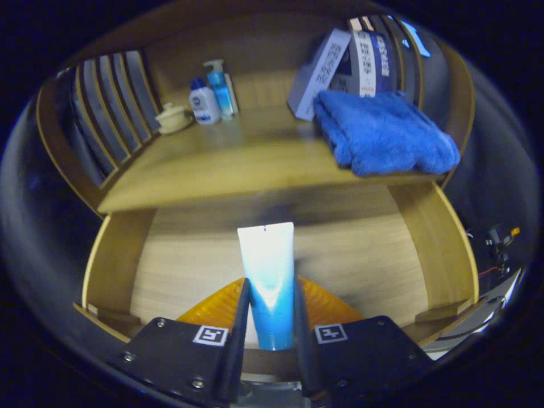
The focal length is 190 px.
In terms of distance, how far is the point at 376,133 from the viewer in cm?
15.1

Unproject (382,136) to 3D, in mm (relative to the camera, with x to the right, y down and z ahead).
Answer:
(109, -78, 148)

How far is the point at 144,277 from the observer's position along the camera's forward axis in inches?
8.74

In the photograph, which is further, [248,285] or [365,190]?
[365,190]

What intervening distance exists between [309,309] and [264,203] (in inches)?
9.33

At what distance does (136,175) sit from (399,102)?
0.450m

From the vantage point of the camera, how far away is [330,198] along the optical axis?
12.05 inches

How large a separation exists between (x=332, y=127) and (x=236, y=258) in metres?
0.232

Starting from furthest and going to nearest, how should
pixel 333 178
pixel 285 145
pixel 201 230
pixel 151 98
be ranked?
1. pixel 151 98
2. pixel 201 230
3. pixel 285 145
4. pixel 333 178

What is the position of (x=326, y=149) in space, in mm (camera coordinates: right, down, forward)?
(72, -85, 232)

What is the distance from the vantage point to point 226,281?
218 mm

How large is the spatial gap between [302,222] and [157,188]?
21.8cm

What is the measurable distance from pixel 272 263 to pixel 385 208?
24.8 cm

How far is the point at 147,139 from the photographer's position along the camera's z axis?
346mm

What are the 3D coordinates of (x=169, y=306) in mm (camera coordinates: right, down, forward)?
(-144, 160, 190)

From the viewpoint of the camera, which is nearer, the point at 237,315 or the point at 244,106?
the point at 237,315

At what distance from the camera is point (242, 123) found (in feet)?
1.119

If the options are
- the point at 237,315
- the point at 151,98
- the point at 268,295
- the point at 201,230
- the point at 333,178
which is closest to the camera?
the point at 237,315

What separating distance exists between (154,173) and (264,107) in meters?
0.322

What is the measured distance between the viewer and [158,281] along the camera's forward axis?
8.62 inches

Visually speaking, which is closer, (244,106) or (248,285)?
(248,285)

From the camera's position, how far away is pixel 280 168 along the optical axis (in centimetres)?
21.1

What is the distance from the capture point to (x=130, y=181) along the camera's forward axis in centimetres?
24.6
